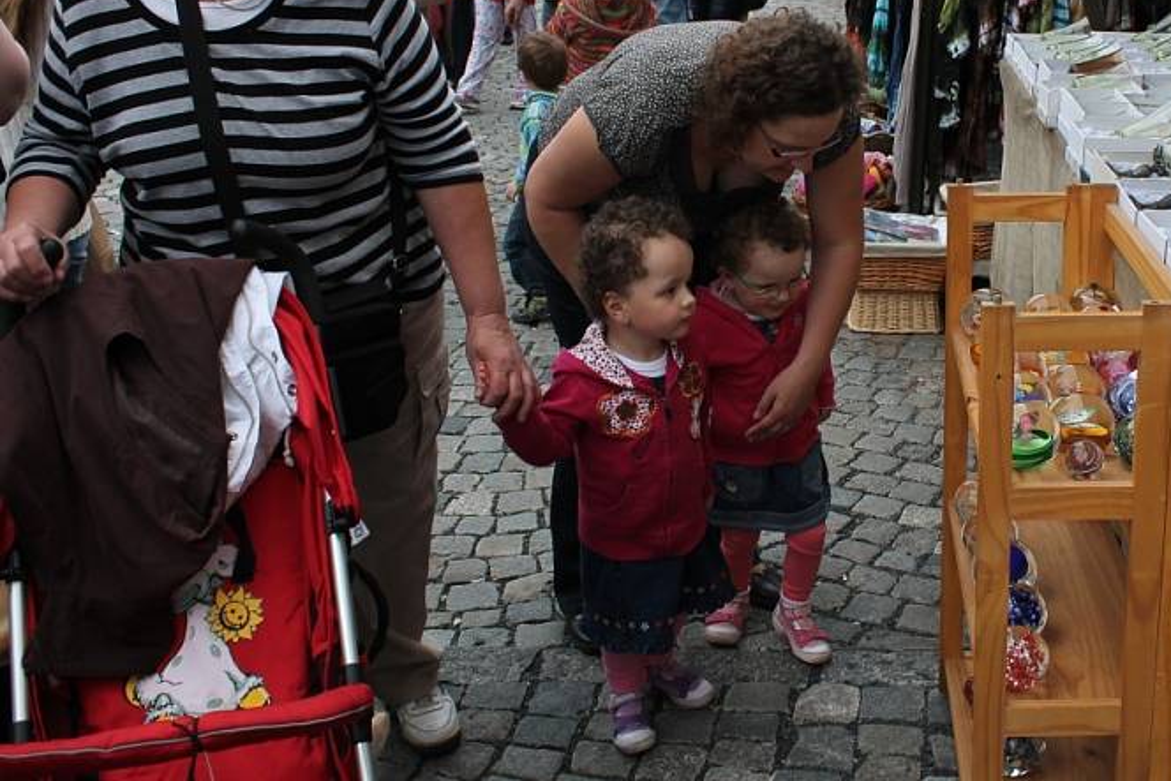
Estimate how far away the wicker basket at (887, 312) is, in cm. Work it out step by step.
Edge pixels: (848, 312), (941, 313)
Real size ≈ 36.2 cm
Apparent size = √((941 − 848)² + (313 − 312)²) = 93 px
Focal length ≈ 1460 px
Depth = focal length × real size ÷ apparent size = 1460 × 36.2 ÷ 93 = 568.3 cm
